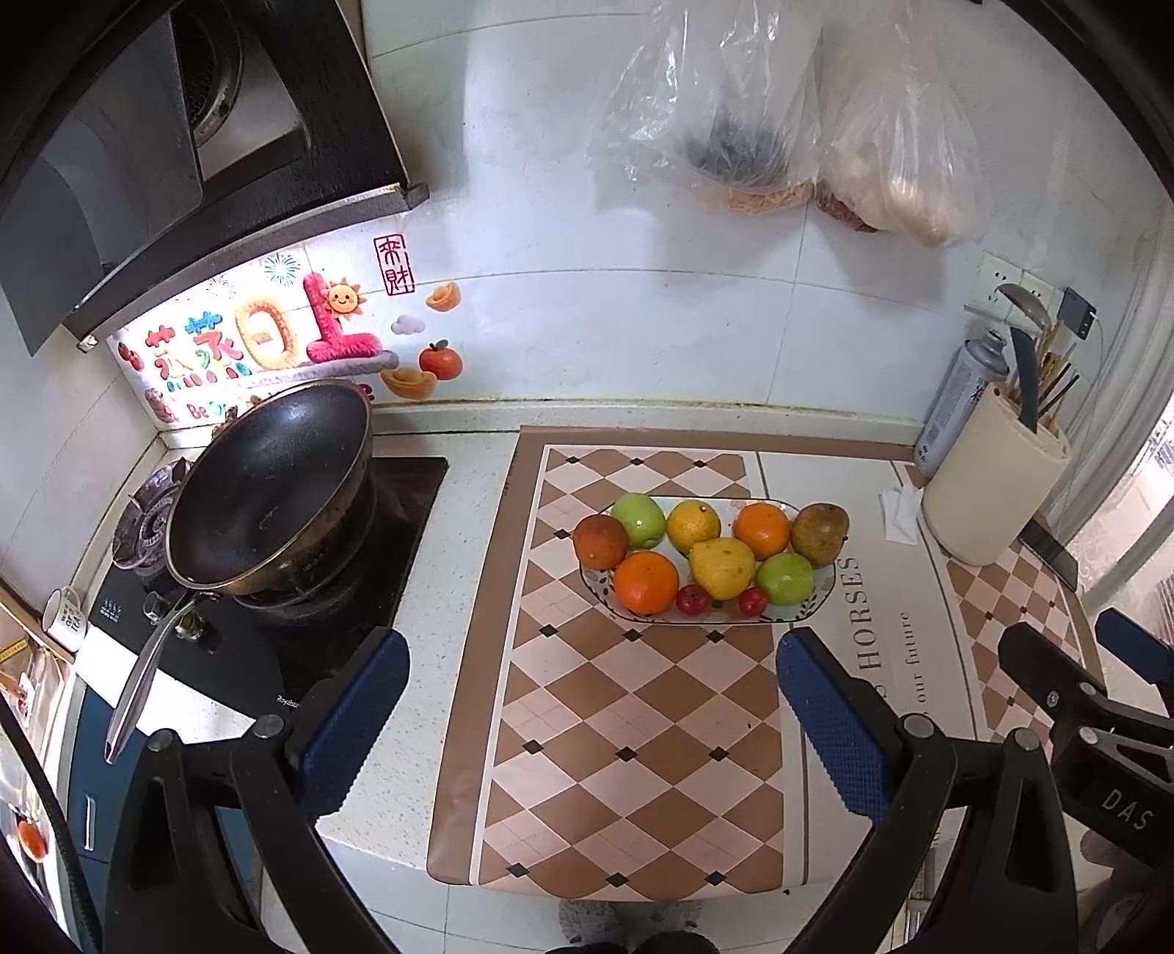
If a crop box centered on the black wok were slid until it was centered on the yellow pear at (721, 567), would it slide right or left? right
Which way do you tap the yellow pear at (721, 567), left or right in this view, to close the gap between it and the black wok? left
